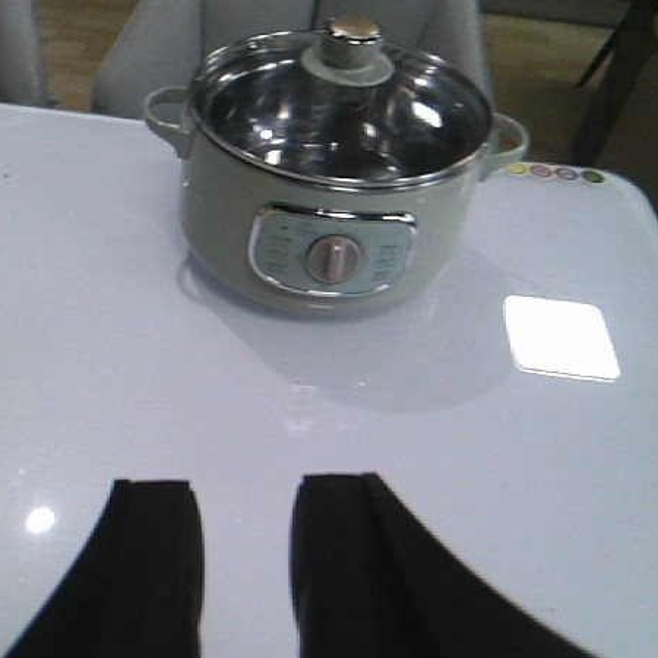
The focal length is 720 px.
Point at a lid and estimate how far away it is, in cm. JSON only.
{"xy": [307, 84], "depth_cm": 55.4}
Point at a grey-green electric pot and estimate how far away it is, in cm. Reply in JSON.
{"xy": [301, 211], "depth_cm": 49.8}
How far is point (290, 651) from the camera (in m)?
0.40
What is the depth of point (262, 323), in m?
0.59
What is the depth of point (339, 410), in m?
0.53
